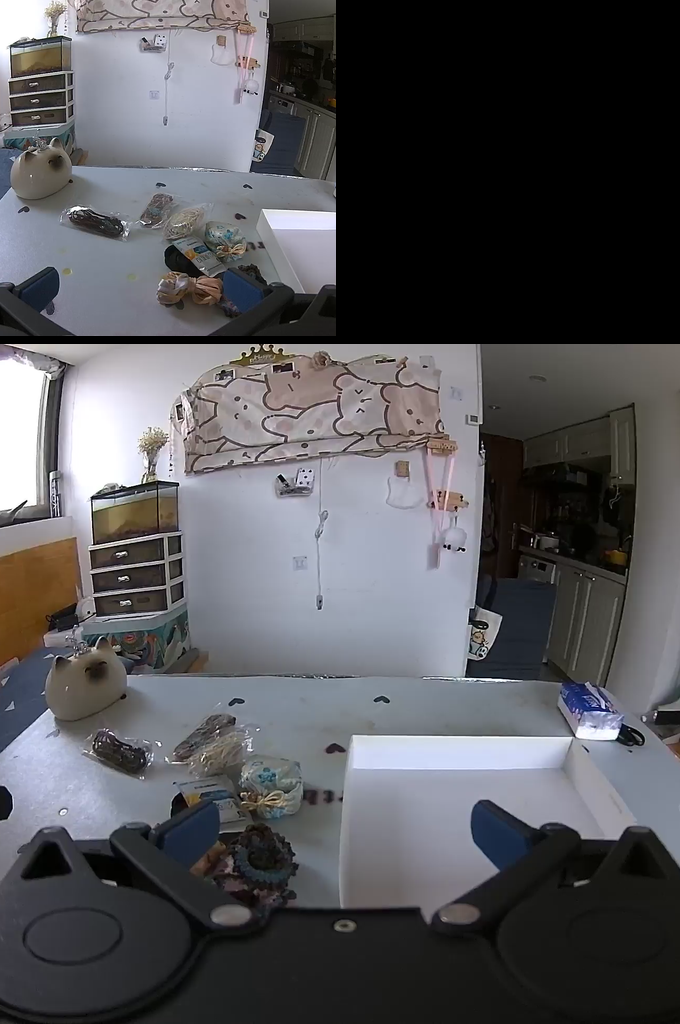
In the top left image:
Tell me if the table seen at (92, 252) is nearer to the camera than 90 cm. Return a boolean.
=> true
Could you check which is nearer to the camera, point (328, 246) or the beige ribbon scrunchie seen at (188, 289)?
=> The beige ribbon scrunchie seen at (188, 289) is closer.
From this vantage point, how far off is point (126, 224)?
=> Somewhere near 50.1 cm.
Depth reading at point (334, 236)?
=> The depth is 51.2 cm.
